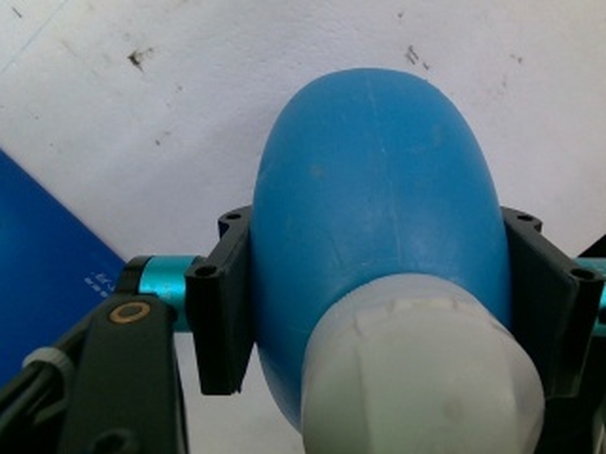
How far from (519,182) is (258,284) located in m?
0.202

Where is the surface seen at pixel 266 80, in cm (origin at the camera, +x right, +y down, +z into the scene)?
(-1.9, -7.8, 22.2)

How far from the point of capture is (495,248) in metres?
0.087

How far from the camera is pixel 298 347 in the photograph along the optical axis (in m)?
0.083

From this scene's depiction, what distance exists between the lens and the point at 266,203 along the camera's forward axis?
93mm

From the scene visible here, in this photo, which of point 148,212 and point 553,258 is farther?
point 148,212

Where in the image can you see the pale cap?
(421, 369)

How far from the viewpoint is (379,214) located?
0.082 m

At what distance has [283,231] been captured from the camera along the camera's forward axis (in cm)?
8.8

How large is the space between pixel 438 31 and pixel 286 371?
20.1 cm

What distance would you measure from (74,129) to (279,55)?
0.116 m

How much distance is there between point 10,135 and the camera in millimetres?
231

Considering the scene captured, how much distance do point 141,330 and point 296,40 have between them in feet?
0.618

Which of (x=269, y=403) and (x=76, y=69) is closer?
(x=76, y=69)

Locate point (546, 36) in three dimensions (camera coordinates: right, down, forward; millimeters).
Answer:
(134, -105, 213)

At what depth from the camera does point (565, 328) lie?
7.3 centimetres

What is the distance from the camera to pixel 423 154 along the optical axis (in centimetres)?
8.8

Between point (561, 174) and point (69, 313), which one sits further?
point (561, 174)
